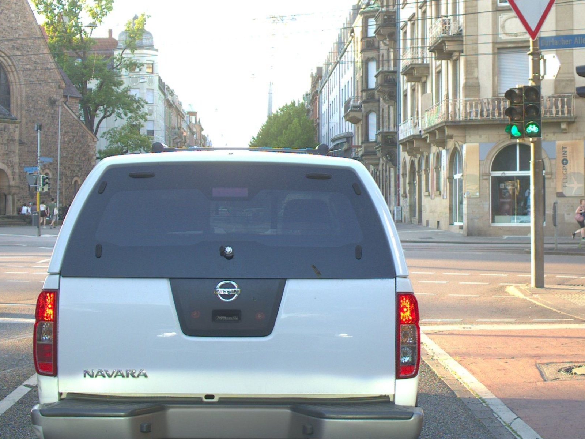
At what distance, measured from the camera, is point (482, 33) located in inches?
2015

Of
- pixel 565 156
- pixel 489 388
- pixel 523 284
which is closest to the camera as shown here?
pixel 489 388

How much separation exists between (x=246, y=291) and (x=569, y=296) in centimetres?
1353

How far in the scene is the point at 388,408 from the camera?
18.2ft

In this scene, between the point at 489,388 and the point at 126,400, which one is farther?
the point at 489,388

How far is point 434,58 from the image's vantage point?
6502cm

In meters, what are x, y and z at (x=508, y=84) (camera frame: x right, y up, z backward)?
(8.76, 5.45, -50.83)

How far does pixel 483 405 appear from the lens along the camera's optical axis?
9.49 m

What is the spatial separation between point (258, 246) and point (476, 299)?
42.9ft

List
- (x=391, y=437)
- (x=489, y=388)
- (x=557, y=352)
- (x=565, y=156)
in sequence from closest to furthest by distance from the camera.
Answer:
(x=391, y=437) < (x=489, y=388) < (x=557, y=352) < (x=565, y=156)

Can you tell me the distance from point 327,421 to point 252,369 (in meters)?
0.40

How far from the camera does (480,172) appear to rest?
51.2 m

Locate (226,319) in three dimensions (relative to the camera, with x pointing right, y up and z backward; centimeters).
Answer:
(-29, -44, -555)

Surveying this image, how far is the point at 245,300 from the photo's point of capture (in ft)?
18.1

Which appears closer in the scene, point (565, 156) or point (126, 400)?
point (126, 400)

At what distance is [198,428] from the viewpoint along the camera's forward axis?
550cm

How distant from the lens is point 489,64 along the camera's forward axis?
51076 millimetres

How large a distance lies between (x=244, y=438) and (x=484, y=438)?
306 cm

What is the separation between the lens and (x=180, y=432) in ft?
18.1

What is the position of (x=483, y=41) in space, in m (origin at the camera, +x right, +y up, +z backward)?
(7.80, 7.23, -51.17)

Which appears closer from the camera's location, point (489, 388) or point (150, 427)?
point (150, 427)

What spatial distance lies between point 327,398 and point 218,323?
1.90ft

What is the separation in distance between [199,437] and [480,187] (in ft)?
153
